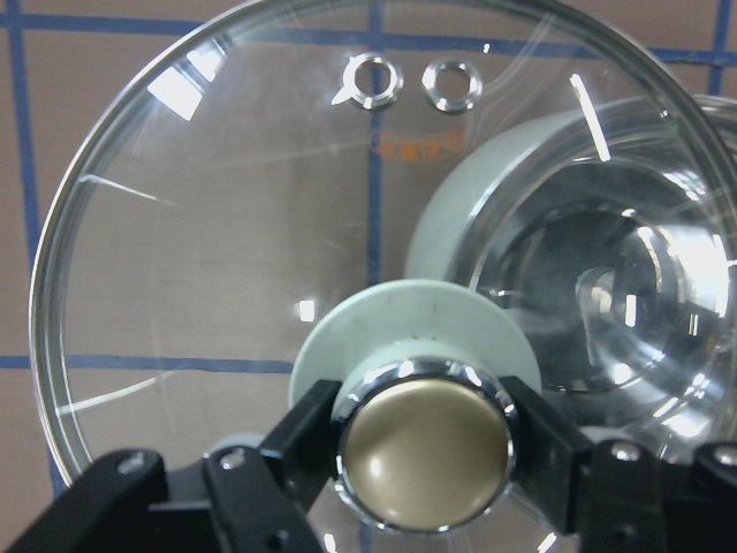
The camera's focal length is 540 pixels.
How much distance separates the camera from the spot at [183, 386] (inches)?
15.8

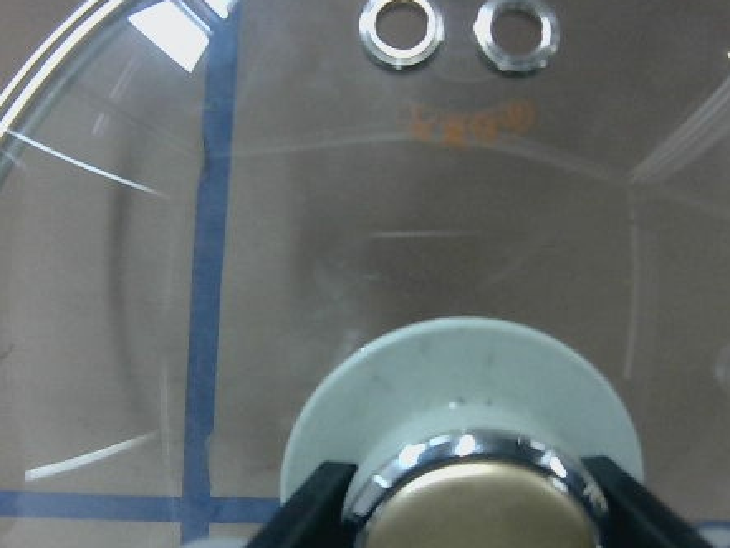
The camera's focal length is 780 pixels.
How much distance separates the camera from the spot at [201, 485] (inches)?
11.5

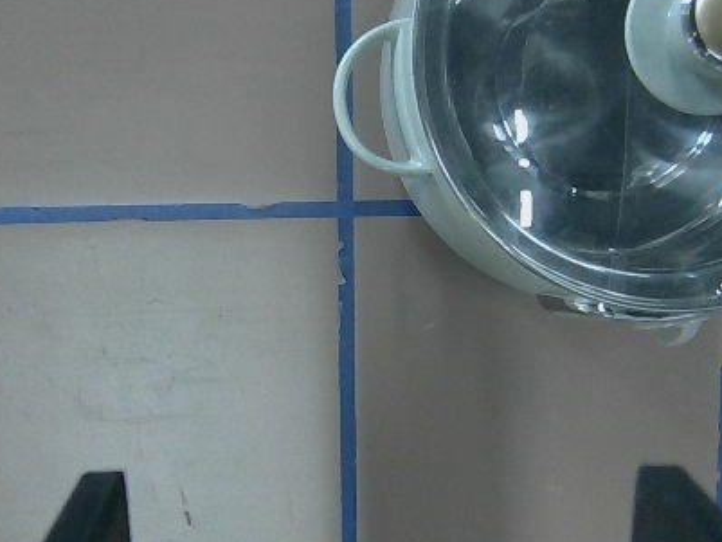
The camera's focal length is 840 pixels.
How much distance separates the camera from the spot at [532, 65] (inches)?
18.4

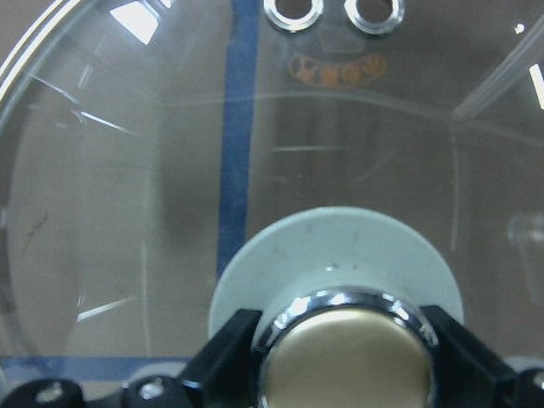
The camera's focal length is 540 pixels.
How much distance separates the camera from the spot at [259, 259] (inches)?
5.5

